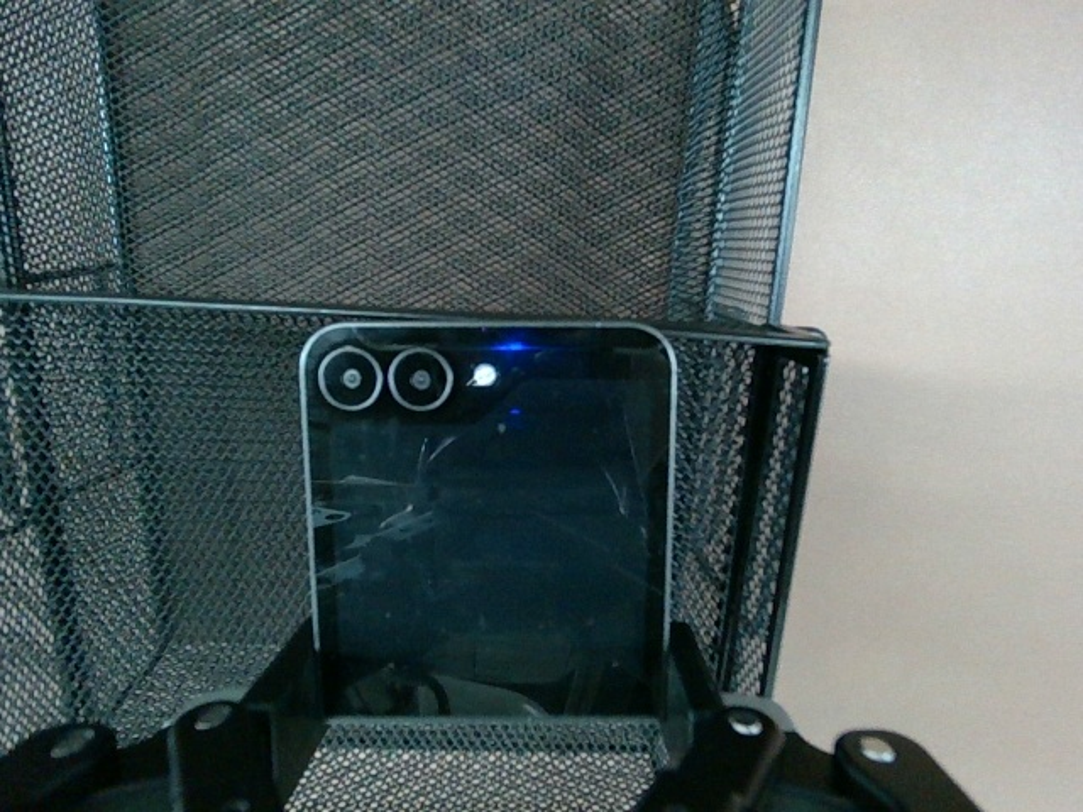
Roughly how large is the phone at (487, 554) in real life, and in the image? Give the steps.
Real size ≈ 8.4 cm
Edges: (487, 323), (487, 714)
Size in the image = 714 − 323 = 391 px
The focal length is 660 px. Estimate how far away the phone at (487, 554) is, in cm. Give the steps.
Depth = focal length × real size ÷ size in the image = 660 × 8.4 ÷ 391 = 14.2 cm
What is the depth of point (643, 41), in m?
0.266
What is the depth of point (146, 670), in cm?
30.5
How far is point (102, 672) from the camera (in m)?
0.275
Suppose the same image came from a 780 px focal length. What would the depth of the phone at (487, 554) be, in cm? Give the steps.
Depth = focal length × real size ÷ size in the image = 780 × 8.4 ÷ 391 = 16.8 cm
